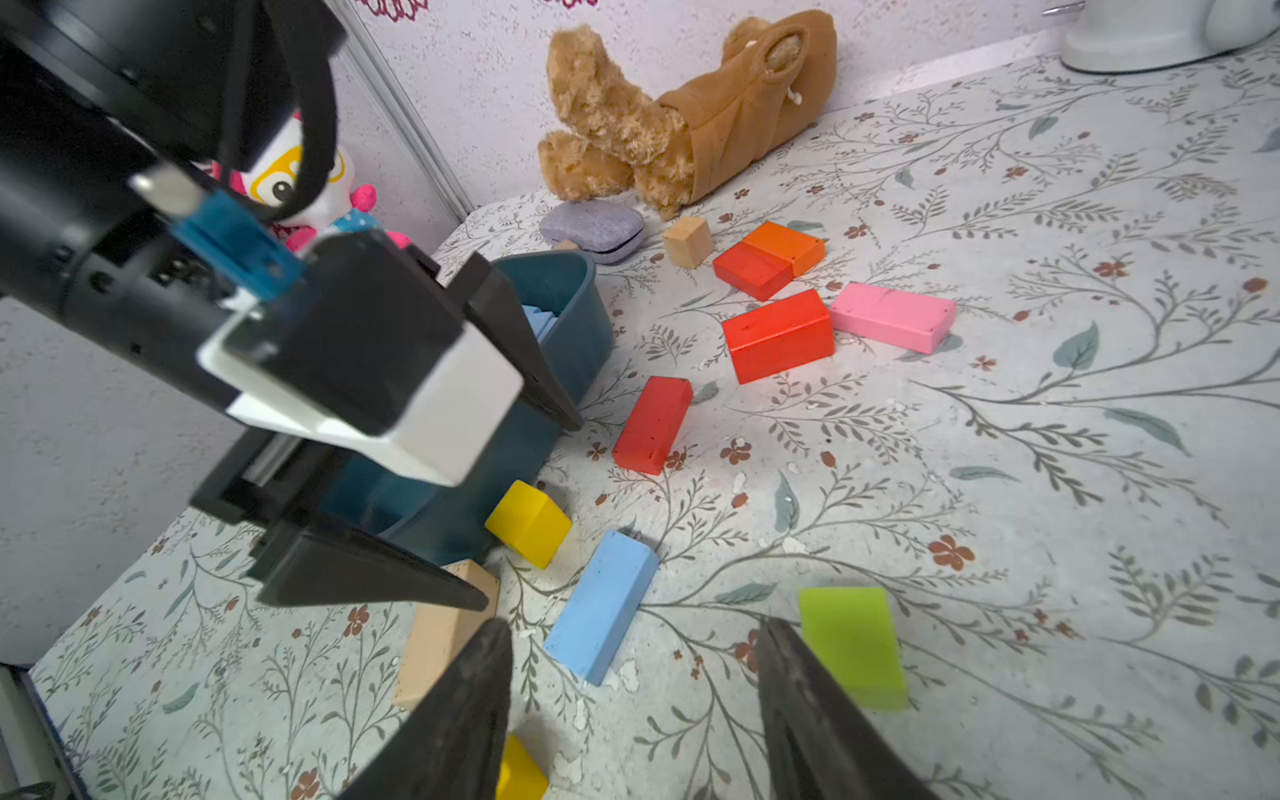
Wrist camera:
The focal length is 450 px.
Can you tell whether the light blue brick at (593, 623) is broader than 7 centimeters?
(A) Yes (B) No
B
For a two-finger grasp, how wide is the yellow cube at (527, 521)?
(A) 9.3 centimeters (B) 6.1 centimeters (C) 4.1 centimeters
C
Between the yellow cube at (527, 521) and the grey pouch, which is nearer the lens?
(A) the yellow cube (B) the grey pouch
A
